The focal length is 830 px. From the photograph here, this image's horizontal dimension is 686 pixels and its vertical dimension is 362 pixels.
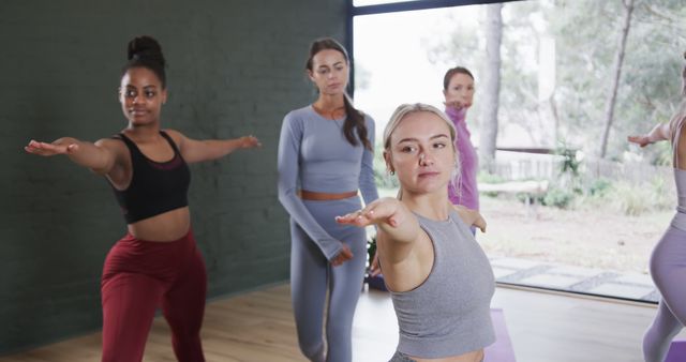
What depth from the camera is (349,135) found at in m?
3.38

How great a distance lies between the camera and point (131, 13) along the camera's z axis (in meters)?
4.94

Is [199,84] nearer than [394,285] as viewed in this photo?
No

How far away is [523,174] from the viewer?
228 inches

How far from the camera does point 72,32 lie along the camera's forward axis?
460 cm

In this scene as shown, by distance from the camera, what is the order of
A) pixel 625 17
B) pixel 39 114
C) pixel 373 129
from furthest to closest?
1. pixel 625 17
2. pixel 39 114
3. pixel 373 129

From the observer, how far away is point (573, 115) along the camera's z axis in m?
5.55

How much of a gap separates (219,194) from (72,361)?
172cm

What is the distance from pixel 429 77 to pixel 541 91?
0.88 m

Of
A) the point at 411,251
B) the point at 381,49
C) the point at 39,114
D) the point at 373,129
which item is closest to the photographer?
the point at 411,251

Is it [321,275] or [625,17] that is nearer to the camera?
[321,275]

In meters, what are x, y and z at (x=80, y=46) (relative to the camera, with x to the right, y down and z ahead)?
(-1.48, -0.76, 4.65)

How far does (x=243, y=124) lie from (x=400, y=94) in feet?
4.16

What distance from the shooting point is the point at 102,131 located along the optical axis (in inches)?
189

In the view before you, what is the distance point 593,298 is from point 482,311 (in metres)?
3.76

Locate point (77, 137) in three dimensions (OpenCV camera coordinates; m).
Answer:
(-1.50, -0.24, 4.65)

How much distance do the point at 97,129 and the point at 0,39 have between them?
2.48 ft

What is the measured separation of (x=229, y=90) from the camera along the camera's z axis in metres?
5.66

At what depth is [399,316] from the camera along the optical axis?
1.91m

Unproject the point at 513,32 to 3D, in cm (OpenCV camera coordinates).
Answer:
(119, -103, 572)

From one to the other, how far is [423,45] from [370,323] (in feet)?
7.39

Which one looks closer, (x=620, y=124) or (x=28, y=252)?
(x=28, y=252)

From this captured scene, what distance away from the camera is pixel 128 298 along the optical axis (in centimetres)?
290
